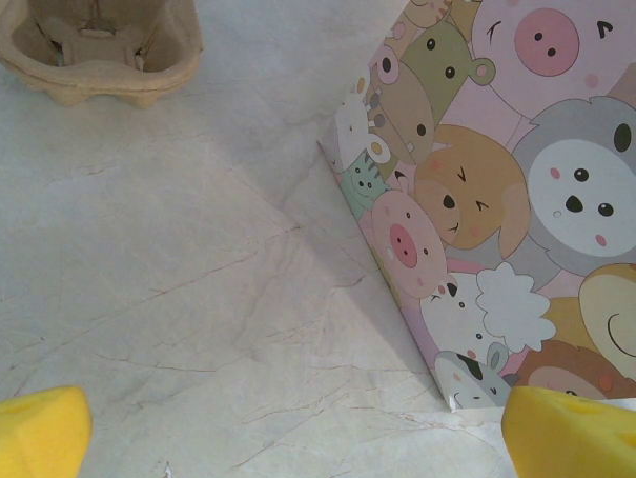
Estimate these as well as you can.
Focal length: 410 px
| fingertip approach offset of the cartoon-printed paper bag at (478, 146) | 12.0 cm |
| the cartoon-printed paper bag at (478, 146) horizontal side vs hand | right |
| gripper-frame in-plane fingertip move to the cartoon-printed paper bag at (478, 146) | 8.3 cm right, 3.5 cm up |
